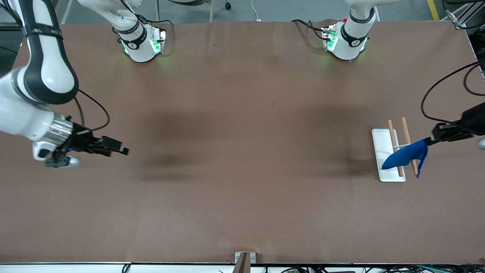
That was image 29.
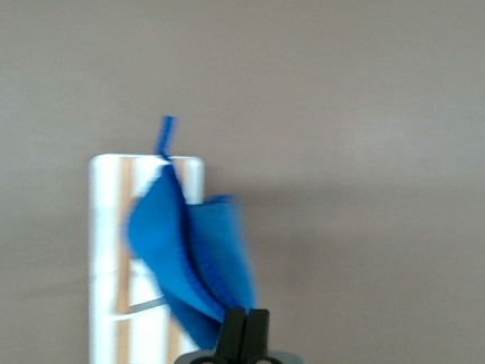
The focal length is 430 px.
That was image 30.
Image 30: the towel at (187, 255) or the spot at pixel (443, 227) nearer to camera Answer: the towel at (187, 255)
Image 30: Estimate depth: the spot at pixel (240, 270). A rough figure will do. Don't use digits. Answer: eighteen centimetres
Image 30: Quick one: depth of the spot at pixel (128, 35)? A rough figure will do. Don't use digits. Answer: forty-five centimetres
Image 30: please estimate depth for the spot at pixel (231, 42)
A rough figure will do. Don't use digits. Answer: forty-seven centimetres
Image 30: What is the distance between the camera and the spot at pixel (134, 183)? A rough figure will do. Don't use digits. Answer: forty-five centimetres
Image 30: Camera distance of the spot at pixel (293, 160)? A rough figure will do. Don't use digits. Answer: forty-nine centimetres
